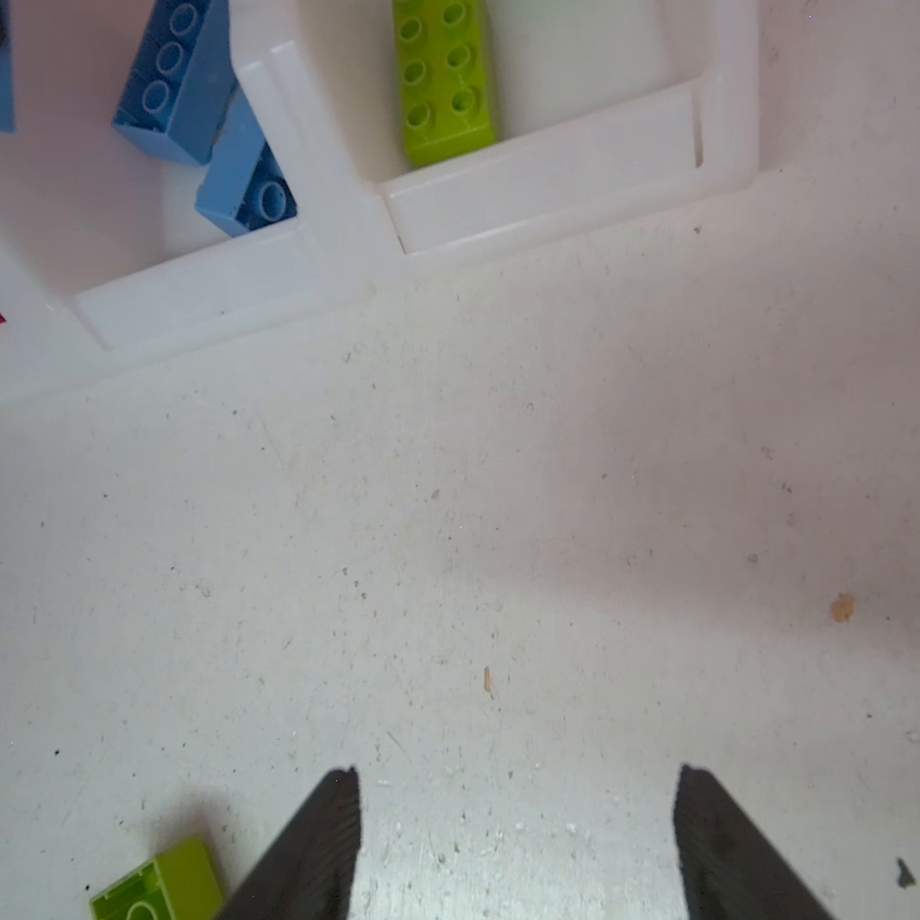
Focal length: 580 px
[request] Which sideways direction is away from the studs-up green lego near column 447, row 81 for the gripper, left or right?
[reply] right
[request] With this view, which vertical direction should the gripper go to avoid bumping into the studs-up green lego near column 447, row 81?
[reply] down
